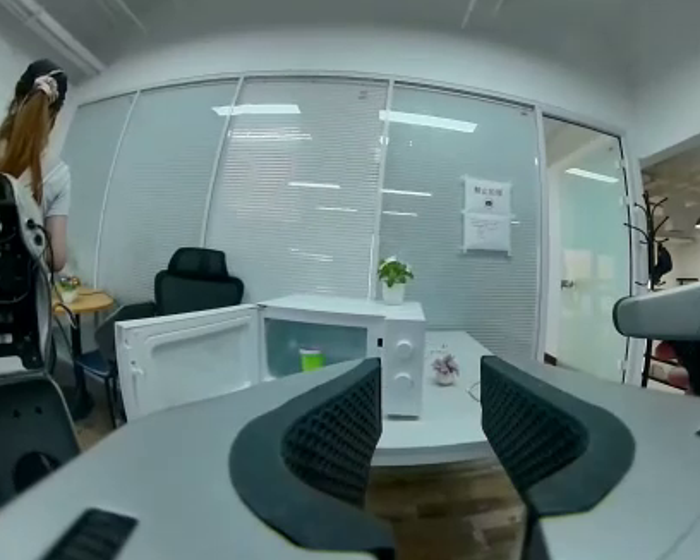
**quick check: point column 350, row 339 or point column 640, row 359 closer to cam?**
point column 350, row 339

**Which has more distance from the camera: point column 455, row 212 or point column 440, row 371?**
point column 455, row 212

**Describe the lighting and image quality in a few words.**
Evenly lit indoors, slightly soft, with wide-angle distortion.

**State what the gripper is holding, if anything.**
Nothing; its jaws are open and empty.

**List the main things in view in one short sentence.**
There is an open white microwave with a green and white cup inside, a potted plant on top, a small pinkish plant, a white table, black office chairs, a person with a ponytail, a coat rack, and glass panels with blinds and paper signs.

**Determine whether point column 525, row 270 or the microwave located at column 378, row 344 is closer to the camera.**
microwave located at column 378, row 344

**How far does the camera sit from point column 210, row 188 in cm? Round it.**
172

